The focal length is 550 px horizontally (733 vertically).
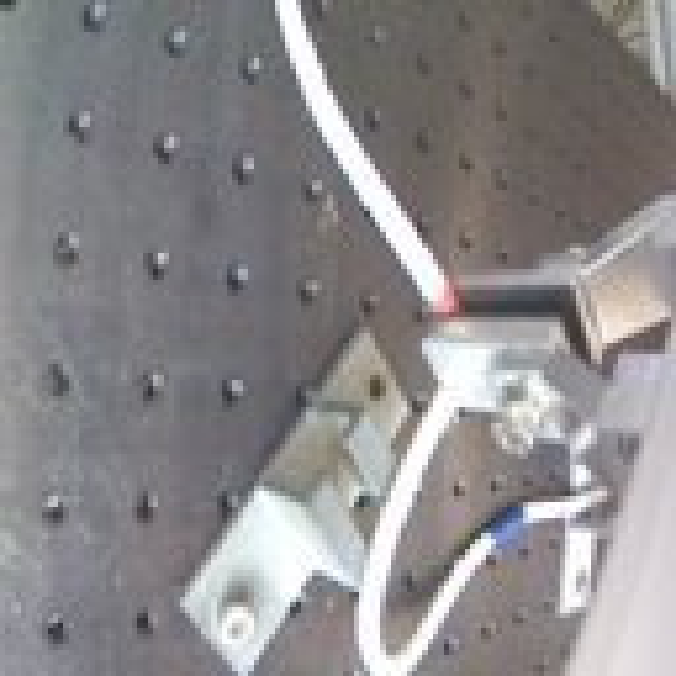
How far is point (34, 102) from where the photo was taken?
0.123m

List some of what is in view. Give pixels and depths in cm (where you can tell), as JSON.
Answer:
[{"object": "clip", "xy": [298, 509], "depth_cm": 14.5}, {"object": "cable", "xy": [372, 171]}]

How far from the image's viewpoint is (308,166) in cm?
17.3

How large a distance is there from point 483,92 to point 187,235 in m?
0.144

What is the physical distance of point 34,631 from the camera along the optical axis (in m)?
0.121

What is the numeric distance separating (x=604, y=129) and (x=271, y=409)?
0.251 m

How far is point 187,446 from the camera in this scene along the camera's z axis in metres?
0.148

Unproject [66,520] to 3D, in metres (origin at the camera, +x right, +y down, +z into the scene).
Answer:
(-0.068, 0.035, 0.127)

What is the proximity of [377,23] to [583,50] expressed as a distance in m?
0.166

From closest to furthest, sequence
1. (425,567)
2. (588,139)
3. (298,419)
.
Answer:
1. (298,419)
2. (425,567)
3. (588,139)

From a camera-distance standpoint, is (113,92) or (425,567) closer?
(113,92)

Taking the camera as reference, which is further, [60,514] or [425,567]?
[425,567]

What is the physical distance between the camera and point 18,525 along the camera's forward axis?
0.120 m

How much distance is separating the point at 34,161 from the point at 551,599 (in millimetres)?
262

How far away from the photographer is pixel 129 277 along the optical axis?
0.455 ft

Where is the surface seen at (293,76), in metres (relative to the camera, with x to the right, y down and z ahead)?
(-0.013, -0.062, 0.170)

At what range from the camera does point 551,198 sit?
0.257m

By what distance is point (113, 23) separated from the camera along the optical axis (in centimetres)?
13.5
